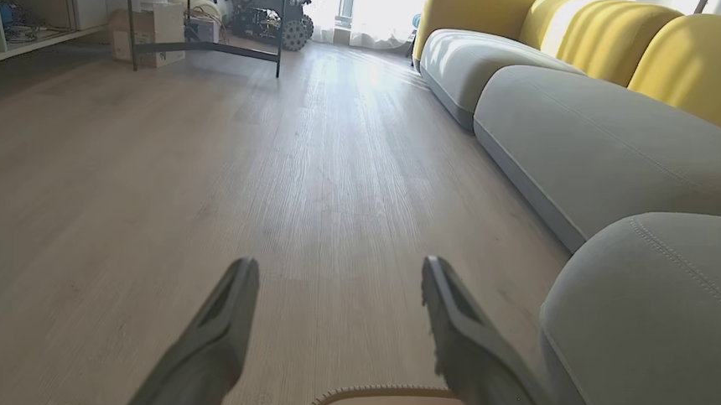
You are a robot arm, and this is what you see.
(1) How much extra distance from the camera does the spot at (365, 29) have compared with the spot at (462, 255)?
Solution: 110.8 in
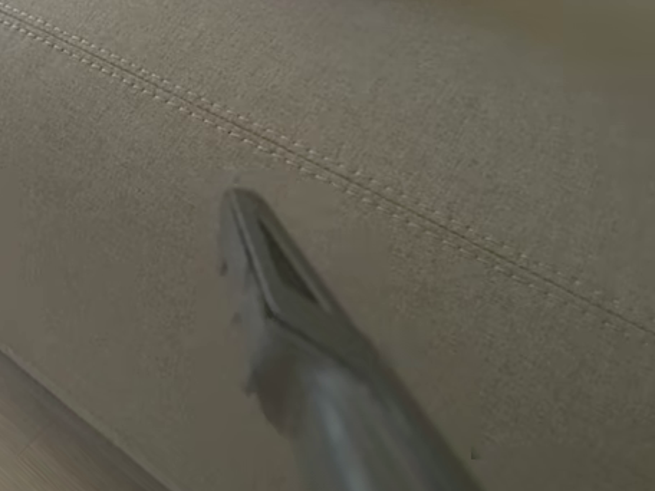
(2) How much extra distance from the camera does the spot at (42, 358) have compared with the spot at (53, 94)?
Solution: 3.5 in
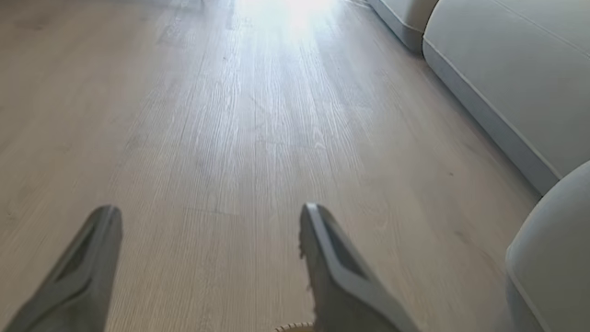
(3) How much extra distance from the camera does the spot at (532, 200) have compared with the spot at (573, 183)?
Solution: 19.7 in
